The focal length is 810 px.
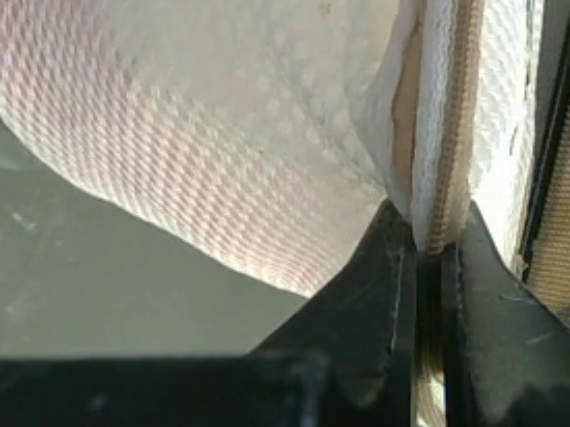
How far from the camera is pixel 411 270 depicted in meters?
0.107

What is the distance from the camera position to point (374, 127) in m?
0.134

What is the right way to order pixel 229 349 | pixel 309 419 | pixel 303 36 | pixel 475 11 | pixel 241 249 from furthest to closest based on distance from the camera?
1. pixel 229 349
2. pixel 241 249
3. pixel 303 36
4. pixel 475 11
5. pixel 309 419

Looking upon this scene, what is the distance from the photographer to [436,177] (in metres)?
0.115

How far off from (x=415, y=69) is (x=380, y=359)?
5.7 cm

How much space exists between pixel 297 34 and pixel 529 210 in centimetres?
36.3

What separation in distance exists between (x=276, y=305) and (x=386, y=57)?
27.9cm

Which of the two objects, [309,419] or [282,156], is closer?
[309,419]

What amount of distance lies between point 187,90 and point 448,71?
7.1 cm

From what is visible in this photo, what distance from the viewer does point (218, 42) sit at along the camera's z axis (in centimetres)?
16.3

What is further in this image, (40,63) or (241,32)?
(40,63)

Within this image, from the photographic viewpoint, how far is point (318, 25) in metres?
0.149

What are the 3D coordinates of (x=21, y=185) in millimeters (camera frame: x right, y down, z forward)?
(-88, -11, 294)

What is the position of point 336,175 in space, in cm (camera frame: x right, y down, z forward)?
(1.0, -0.7, 15.7)

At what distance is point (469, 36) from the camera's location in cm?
11.5

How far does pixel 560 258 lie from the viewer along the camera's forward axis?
1.622 feet

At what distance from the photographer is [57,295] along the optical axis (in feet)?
1.069

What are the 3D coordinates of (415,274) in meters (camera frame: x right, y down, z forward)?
(0.017, 0.008, 0.107)

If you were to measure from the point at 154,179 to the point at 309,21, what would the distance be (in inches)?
2.37

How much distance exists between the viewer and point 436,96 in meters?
0.115

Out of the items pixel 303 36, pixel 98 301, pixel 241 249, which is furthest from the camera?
pixel 98 301

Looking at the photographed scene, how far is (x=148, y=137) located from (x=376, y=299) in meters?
0.099
